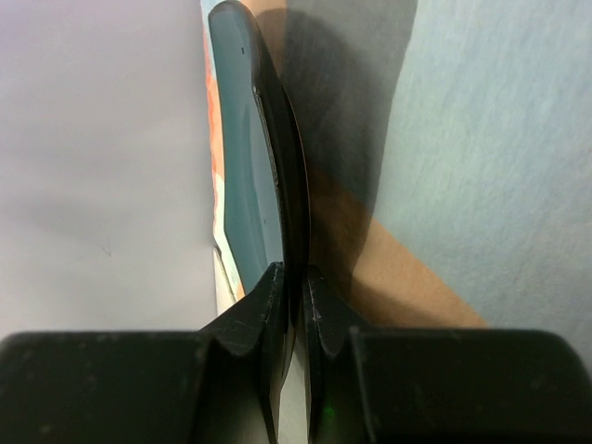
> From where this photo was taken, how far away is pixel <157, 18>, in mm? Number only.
414
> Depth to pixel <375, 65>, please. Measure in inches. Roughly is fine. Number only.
4
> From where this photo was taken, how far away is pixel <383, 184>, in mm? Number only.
114
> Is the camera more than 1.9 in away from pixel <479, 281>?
yep
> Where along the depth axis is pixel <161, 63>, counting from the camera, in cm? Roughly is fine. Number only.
44
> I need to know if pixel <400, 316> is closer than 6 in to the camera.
yep
